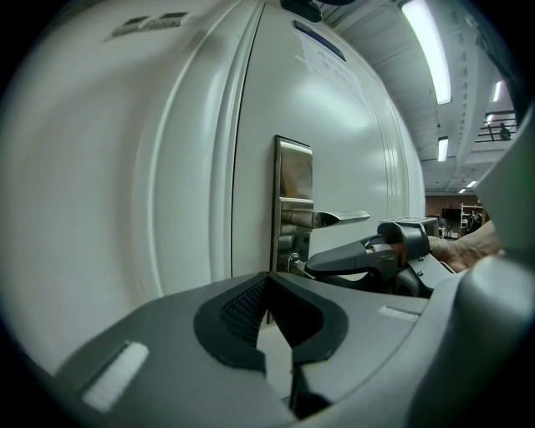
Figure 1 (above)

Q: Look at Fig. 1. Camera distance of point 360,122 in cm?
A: Approx. 29.3 centimeters.
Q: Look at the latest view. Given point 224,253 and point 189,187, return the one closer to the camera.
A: Point 189,187.
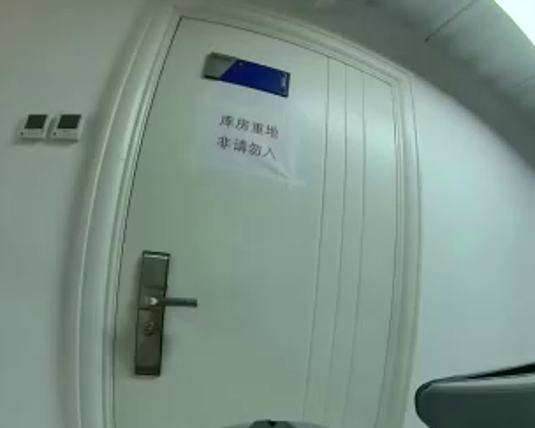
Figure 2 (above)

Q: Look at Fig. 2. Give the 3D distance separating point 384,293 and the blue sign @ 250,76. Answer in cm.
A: Approx. 85.8 centimeters.
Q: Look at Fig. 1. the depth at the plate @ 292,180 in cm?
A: Approx. 18.7 centimeters.
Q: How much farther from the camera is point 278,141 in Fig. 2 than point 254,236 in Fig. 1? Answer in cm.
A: 68.8 centimeters.
